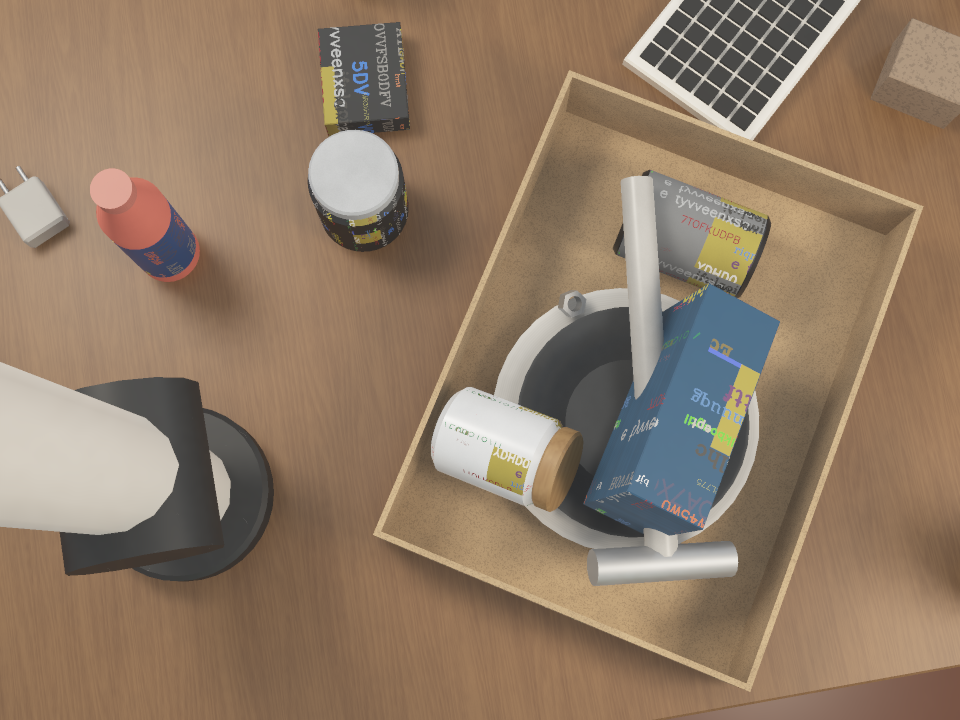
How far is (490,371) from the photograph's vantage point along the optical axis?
3.297 feet

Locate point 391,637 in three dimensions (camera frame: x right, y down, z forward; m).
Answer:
(-0.070, 0.221, 0.968)

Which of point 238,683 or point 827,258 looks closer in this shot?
point 238,683

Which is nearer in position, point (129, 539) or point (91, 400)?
point (91, 400)

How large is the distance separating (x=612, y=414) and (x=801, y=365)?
0.16 m

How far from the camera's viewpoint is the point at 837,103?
3.453 feet

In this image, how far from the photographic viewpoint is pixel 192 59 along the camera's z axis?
3.471ft

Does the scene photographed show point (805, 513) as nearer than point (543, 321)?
Yes

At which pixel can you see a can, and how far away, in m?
(704, 236), 0.951 m

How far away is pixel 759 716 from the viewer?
157.6cm

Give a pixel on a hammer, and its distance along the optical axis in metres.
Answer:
[645, 360], 0.916 metres

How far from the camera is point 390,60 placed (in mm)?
1028

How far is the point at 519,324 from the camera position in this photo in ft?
3.32

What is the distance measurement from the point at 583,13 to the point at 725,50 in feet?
0.42

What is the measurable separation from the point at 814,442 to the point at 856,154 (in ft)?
0.84

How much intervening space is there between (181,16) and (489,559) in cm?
54.1

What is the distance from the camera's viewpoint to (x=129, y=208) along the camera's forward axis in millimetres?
872

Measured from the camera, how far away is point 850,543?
0.98 m

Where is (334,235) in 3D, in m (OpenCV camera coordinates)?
(-0.119, -0.102, 0.997)
